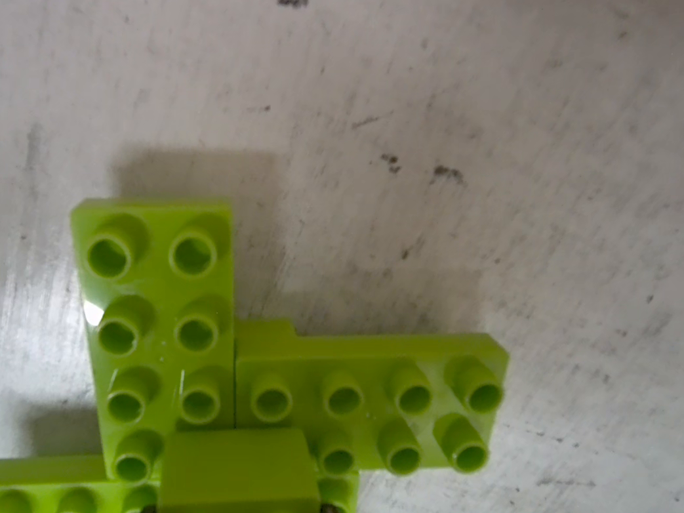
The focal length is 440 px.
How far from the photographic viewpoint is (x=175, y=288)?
0.275ft

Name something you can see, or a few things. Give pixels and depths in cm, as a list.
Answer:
- small green brick (239, 469): 8.6 cm

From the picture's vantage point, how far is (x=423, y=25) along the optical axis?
0.362ft

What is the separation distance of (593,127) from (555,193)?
0.054 feet

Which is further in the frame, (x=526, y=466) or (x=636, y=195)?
(x=526, y=466)

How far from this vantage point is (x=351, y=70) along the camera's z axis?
0.108m

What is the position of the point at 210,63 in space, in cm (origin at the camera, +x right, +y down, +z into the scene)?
(-3.0, -4.0, 9.8)

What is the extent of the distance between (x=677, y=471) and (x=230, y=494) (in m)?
0.168

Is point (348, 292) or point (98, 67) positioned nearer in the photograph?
point (98, 67)

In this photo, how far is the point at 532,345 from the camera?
0.479ft

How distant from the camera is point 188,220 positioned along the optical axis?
0.081m

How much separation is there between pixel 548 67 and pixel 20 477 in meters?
0.158

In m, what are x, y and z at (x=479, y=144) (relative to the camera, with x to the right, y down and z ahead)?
(0.032, -0.025, 0.123)

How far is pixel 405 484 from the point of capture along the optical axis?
149mm

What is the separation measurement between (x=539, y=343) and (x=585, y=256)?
26 mm

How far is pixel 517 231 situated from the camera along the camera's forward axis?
13.3cm

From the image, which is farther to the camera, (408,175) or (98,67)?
(408,175)

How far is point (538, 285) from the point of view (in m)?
0.140
